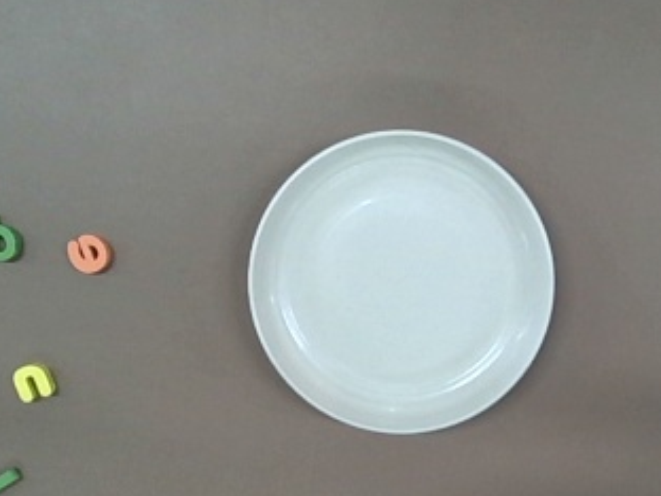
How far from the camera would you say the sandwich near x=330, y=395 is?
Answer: Sandwich not found
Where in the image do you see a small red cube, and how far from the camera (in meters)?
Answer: No small red cube in this image
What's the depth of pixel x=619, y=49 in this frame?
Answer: About 0.527 metres
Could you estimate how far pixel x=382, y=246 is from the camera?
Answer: About 0.550 metres
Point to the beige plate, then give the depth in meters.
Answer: x=399, y=280, 0.551 metres
